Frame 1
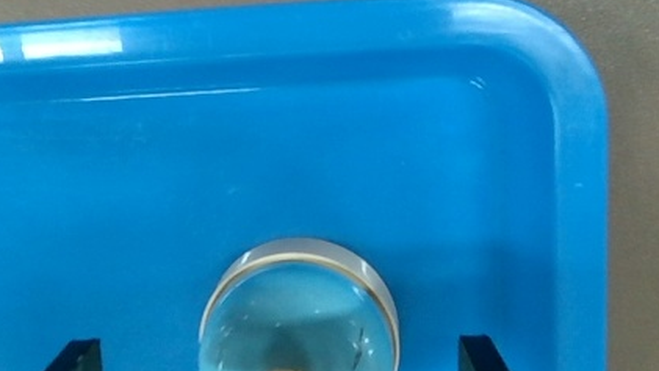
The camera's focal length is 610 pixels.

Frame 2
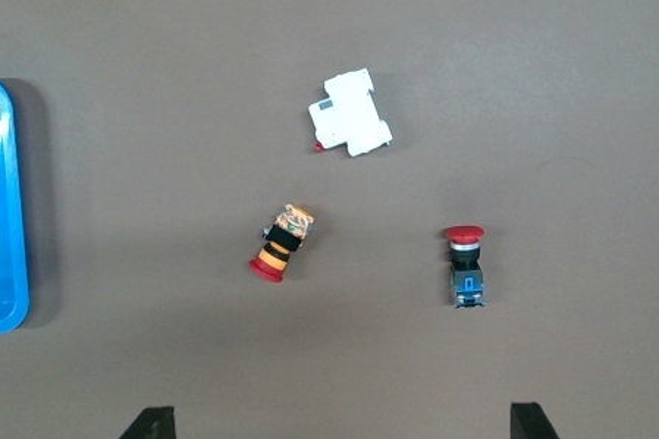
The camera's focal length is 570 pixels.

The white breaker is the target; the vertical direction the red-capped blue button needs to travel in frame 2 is up.
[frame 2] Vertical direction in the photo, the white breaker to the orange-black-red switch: down.
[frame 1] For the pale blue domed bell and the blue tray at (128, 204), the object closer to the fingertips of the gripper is the pale blue domed bell.
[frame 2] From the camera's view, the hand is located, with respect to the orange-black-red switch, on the right.
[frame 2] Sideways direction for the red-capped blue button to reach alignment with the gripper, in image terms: left.
